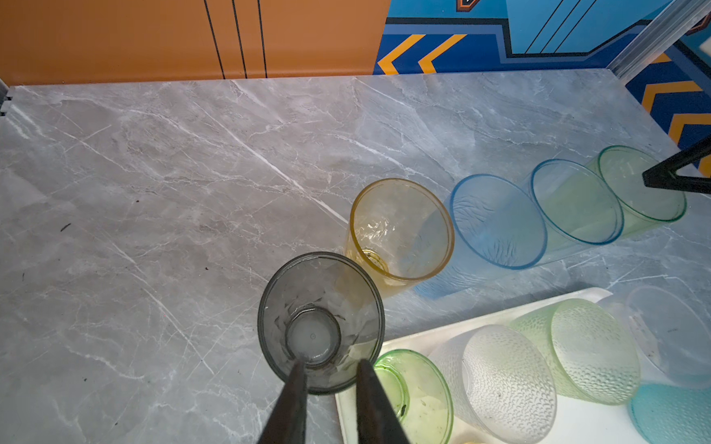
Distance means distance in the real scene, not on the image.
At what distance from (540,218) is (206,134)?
16.43 inches

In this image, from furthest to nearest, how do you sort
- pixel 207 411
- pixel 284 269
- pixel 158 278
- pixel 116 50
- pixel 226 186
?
1. pixel 116 50
2. pixel 226 186
3. pixel 158 278
4. pixel 207 411
5. pixel 284 269

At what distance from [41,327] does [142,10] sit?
0.388 meters

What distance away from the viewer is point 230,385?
26.7cm

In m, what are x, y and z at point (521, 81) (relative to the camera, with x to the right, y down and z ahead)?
(0.328, -0.262, 0.576)

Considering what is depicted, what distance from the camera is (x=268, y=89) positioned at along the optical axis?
0.445 meters

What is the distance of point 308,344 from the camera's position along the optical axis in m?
0.293

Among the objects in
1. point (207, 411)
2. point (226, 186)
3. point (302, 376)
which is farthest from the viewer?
point (226, 186)

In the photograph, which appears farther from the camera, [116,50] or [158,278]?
[116,50]

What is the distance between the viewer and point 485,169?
18.00 inches

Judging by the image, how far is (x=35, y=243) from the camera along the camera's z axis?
0.924 feet

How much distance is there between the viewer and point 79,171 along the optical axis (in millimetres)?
325

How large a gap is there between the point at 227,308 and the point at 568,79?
754 mm

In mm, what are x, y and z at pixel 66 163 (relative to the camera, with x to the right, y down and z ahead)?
(-379, -72, 327)

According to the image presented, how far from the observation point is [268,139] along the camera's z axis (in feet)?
1.322

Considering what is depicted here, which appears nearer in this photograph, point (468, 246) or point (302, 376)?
point (302, 376)

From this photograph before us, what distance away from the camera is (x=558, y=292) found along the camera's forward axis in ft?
1.268

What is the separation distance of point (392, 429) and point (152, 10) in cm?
52.2

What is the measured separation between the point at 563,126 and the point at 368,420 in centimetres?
63.6

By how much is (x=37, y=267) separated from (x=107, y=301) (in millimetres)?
90

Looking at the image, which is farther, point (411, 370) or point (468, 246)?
point (411, 370)

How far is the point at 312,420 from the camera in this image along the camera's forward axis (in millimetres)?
270

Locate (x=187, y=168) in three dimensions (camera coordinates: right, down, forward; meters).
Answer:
(-0.232, -0.069, 0.357)
